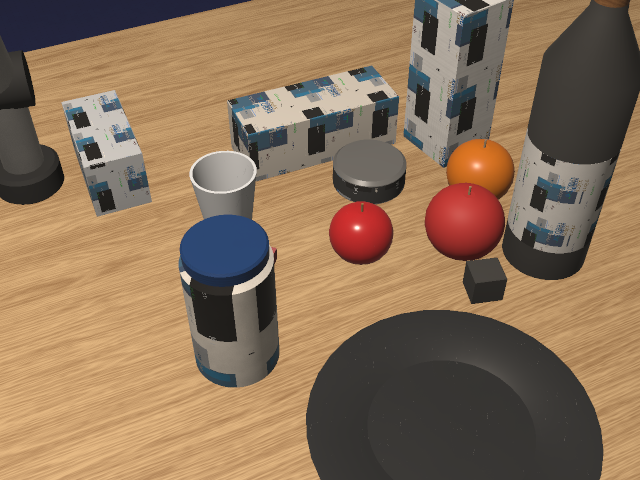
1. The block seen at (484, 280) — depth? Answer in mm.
Approx. 799 millimeters.
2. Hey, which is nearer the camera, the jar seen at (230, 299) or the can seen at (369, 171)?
The jar.
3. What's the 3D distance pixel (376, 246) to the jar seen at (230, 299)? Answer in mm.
Approx. 215 millimeters.
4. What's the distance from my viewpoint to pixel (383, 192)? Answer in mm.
Approx. 913 millimeters.
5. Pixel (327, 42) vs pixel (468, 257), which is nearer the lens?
Pixel (468, 257).
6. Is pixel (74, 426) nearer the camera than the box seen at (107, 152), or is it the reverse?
Pixel (74, 426).
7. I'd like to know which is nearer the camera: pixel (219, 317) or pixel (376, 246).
Pixel (219, 317).
